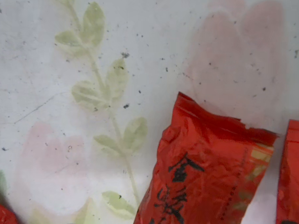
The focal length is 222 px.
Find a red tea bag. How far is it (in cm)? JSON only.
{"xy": [196, 189], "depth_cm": 11.0}
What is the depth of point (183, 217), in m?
0.11
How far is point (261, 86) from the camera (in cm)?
12.2
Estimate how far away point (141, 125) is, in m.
0.14
